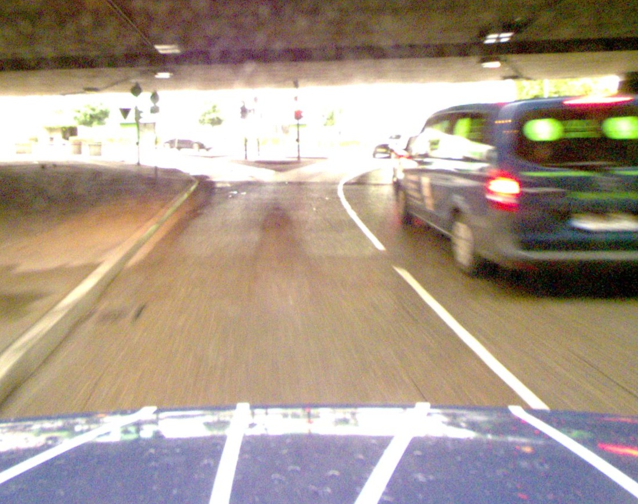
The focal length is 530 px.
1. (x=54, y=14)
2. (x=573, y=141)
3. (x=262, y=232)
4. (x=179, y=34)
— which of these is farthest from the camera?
(x=179, y=34)

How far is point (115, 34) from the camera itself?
12745 mm

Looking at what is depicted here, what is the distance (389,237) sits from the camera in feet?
28.6

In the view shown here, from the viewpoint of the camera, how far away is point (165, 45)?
1422 centimetres

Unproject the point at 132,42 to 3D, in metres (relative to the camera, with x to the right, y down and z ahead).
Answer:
(-5.35, -5.90, 13.88)

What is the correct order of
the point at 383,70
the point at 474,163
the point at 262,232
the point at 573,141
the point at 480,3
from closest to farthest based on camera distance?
the point at 573,141 → the point at 474,163 → the point at 262,232 → the point at 480,3 → the point at 383,70

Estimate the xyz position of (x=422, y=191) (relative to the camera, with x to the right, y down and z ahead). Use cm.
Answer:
(131, -82, 722)

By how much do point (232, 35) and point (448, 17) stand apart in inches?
222

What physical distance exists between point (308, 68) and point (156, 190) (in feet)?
36.0

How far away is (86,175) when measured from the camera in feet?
62.1

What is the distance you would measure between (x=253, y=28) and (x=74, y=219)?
7026 mm

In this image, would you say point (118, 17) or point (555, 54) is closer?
point (118, 17)

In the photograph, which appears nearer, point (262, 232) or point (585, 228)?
point (585, 228)

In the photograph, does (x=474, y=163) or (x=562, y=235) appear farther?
(x=474, y=163)

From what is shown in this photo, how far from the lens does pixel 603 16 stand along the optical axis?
13533 mm

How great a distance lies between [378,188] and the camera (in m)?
15.8

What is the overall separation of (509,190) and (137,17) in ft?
31.8

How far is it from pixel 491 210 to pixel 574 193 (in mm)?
663

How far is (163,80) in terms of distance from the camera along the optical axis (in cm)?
2454

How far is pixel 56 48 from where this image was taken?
556 inches

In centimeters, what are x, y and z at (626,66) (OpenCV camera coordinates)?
(1469, -905, 2679)

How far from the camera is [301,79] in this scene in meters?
25.9

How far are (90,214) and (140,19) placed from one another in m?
4.79
